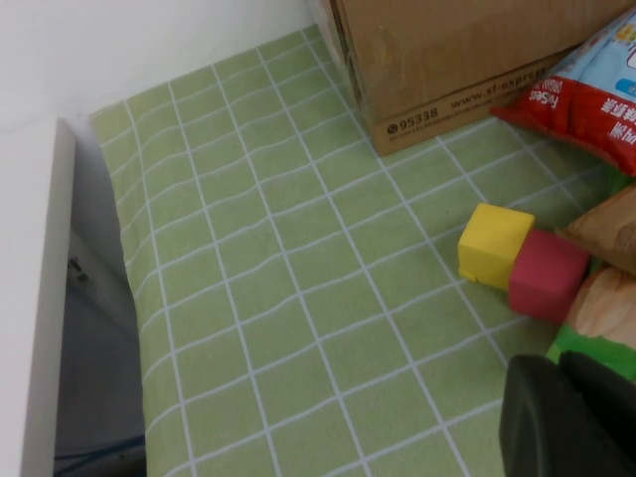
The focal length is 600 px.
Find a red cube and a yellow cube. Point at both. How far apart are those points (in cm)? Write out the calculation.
Red cube: pixel (547, 274), depth ≈ 33.8 cm
Yellow cube: pixel (494, 243), depth ≈ 36.1 cm
Offset across the image ≈ 2.8 cm
Depth offset = 36.1 - 33.8 = 2.3 cm
Straight-line distance = √(offset across the image² + depth offset²) = √(2.8² + 2.3²) = 3.6 cm
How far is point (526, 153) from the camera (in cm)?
44.4
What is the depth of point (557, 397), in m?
0.092
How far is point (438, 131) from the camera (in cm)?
47.4
